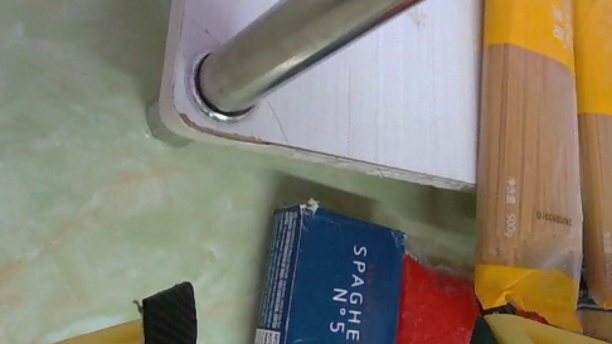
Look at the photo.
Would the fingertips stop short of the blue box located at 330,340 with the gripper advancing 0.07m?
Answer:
Yes.
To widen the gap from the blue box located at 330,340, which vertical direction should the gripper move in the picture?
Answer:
Up.
